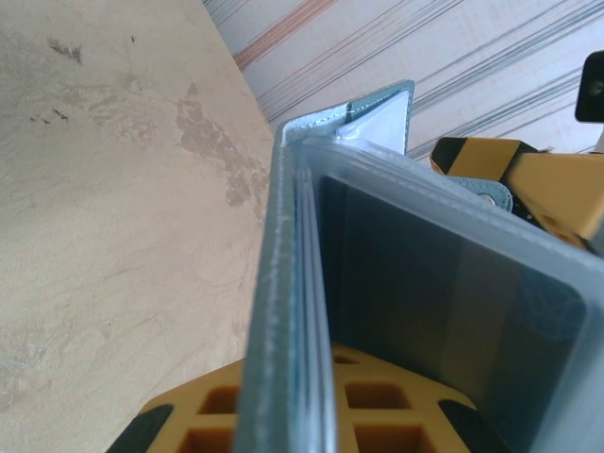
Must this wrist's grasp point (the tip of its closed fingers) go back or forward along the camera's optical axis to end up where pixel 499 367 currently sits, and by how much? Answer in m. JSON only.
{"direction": "back", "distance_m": 0.022}

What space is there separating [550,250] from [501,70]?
0.616 m

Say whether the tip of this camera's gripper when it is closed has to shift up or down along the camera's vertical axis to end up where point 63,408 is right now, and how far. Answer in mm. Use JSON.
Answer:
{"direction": "down", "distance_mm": 81}

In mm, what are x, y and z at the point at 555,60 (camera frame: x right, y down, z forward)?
(380, -241, 537)

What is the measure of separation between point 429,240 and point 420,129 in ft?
1.987

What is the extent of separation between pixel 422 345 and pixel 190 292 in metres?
0.300

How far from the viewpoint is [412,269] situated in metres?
0.077

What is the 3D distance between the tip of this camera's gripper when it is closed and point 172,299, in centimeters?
26.3

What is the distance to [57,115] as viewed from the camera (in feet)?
0.985

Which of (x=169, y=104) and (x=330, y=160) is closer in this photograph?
(x=330, y=160)

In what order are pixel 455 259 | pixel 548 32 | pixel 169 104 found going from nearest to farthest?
pixel 455 259 → pixel 169 104 → pixel 548 32

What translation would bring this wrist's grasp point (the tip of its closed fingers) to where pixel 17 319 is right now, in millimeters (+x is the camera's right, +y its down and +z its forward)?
(-175, 25, 132)

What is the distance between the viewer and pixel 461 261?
0.071 meters

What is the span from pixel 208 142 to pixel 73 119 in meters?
0.172

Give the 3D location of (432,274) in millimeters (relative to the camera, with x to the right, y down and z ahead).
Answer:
(27, 10, 75)

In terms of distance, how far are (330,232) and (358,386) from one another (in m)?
0.034

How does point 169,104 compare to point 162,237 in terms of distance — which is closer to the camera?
point 162,237

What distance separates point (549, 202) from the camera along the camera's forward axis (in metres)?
0.158

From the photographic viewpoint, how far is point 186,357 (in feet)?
1.044

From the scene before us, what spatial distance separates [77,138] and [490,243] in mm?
337

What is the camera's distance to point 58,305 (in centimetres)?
24.8

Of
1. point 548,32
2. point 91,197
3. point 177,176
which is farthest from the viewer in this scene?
point 548,32

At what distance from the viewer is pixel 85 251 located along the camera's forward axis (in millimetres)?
278

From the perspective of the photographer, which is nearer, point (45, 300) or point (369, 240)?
point (369, 240)

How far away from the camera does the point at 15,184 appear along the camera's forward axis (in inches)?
9.98

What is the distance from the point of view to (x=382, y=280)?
0.271 feet

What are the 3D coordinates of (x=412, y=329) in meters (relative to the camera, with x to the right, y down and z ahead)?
(0.025, 0.023, 0.081)
